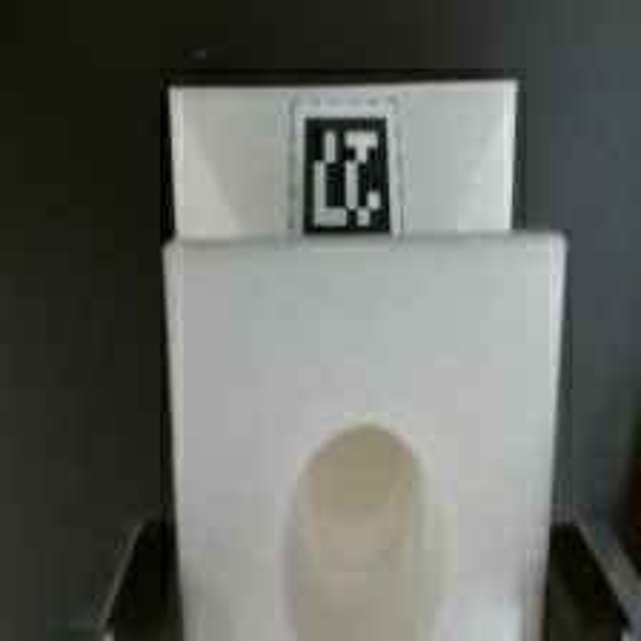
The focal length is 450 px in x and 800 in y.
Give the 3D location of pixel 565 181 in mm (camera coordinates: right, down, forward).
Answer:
(68, -21, 128)

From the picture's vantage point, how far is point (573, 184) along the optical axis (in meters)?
0.128

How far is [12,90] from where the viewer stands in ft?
0.401

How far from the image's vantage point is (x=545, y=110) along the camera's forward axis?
0.125 m

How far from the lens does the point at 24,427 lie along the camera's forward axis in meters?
0.133

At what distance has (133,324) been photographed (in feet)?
0.427

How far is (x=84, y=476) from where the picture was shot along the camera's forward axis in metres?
0.135

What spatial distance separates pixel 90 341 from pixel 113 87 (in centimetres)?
4.1

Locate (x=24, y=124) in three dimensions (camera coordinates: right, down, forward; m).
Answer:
(-0.082, -0.029, 0.123)

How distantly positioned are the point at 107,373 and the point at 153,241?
26 millimetres

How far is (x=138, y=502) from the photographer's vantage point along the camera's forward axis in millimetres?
136

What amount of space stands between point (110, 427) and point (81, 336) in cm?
1.7

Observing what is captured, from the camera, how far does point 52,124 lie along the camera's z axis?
123mm

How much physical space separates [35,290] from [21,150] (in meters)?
0.022

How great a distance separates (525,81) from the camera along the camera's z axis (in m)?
0.124

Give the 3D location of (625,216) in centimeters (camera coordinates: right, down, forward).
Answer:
(8.5, -1.6, 12.9)

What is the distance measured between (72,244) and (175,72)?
0.131 ft

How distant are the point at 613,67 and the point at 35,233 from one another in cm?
16.2
